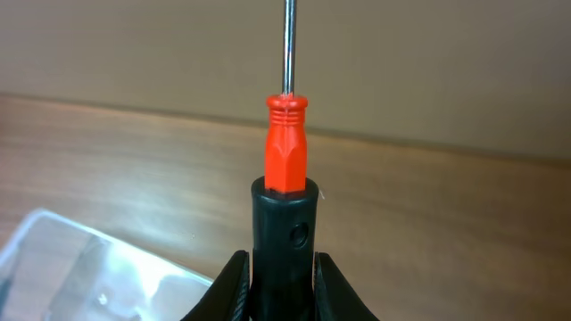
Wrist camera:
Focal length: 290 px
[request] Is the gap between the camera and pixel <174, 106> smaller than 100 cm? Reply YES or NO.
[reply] YES
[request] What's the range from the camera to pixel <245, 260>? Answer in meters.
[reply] 0.083 m
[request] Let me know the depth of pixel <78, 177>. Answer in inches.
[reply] 20.5 in
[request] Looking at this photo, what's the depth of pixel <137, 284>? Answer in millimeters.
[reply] 431 mm
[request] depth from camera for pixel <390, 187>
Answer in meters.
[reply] 0.444 m
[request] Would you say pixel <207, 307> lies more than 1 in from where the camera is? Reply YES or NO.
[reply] YES
